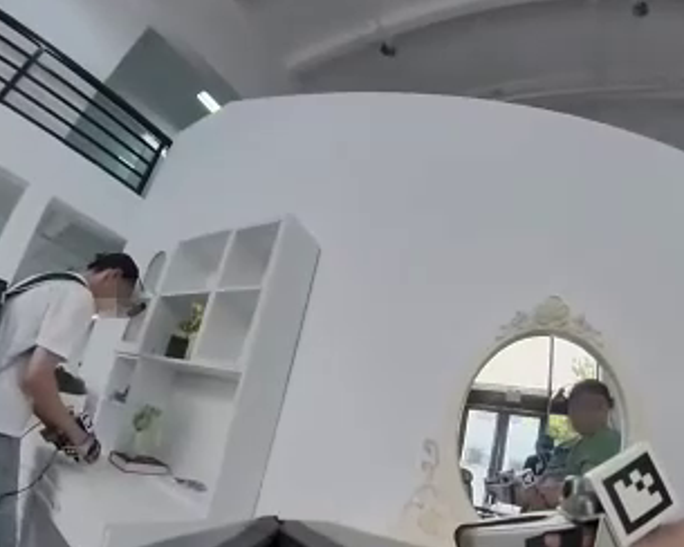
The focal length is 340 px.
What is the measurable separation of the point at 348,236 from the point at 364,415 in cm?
74.0

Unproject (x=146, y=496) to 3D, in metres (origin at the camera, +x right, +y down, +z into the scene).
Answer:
(-0.615, 0.712, 0.814)

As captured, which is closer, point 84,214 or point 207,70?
point 84,214

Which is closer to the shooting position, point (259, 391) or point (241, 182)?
point (259, 391)

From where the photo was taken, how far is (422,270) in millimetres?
1230

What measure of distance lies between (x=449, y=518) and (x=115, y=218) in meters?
3.056

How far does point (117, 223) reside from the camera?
2.533 m

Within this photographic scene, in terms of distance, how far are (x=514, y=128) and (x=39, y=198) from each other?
2.961 metres

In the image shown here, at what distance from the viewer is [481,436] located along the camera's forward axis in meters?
0.881

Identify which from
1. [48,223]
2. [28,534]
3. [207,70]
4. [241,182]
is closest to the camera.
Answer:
[28,534]

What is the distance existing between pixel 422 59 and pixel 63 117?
4.069 m

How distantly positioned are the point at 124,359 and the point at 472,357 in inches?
60.38

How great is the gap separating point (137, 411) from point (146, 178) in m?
2.478

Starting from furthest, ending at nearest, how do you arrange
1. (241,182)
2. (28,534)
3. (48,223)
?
(48,223) > (241,182) > (28,534)

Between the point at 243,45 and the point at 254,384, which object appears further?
the point at 243,45

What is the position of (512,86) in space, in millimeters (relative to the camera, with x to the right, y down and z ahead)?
(2224, -2438, 4221)

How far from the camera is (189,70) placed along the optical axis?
12.653 feet

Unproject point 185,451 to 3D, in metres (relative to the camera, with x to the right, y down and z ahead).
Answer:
(-0.679, 0.780, 1.243)

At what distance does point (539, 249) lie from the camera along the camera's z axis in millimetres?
1085

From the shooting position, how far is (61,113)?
7.441ft

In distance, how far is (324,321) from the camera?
4.275ft

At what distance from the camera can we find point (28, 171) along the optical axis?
1.888 m

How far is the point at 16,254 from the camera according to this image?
1.767 m
